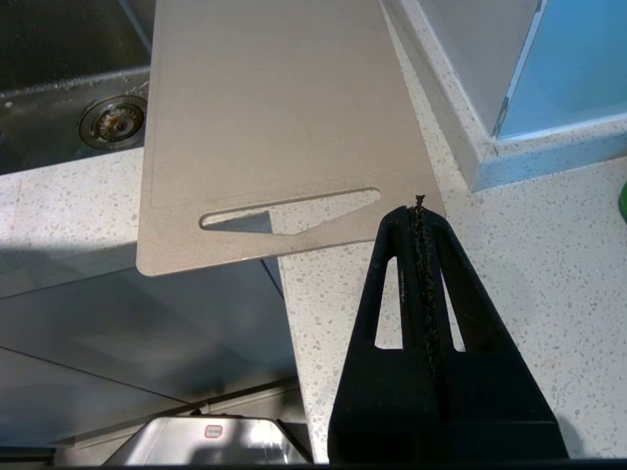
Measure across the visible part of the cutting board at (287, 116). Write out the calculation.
True size ≈ 24.9 cm
Opposite edges: (146, 140), (409, 97)
Size in the image = √((409 - 146)² + (140 - 97)²) = 266 px
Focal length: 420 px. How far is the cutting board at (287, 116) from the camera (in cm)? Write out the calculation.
Depth = focal length · true size / size in the image = 420 · 24.9 / 266 = 39.3 cm
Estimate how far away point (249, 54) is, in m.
0.43
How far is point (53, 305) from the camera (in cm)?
39.9
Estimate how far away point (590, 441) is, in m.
0.28
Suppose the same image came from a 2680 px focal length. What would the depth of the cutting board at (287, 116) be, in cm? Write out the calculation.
Depth = focal length · true size / size in the image = 2680 · 24.9 / 266 = 250.9 cm
